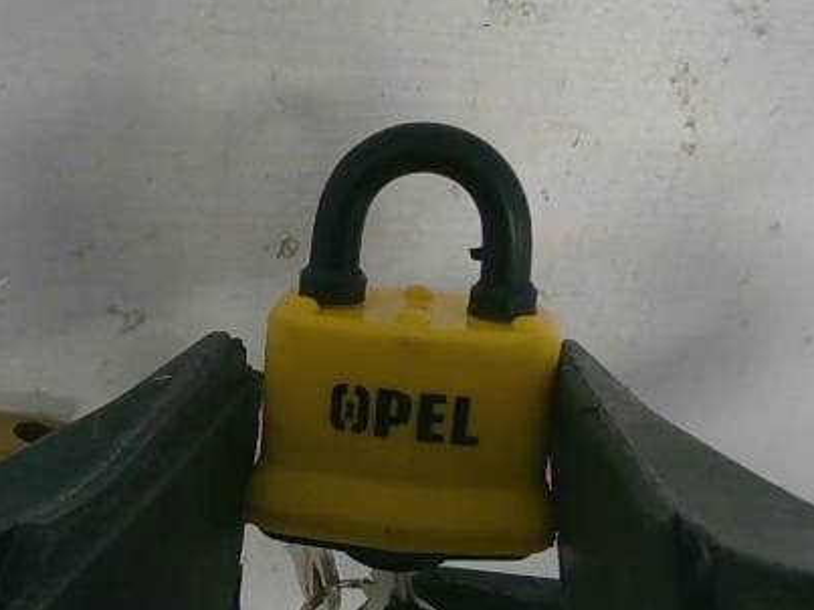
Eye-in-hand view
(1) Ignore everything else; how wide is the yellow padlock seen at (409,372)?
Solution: 4.2 cm.
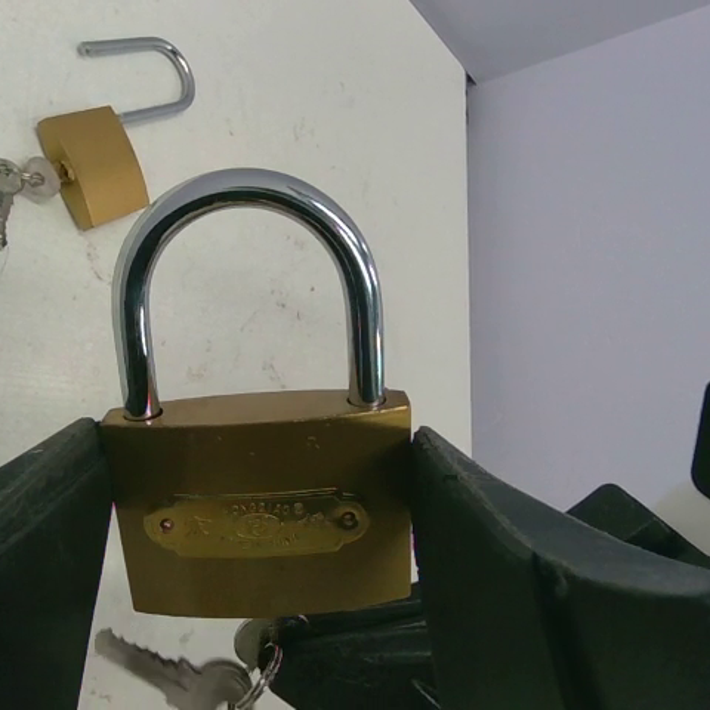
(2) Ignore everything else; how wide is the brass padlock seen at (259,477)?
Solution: 6.0 cm.
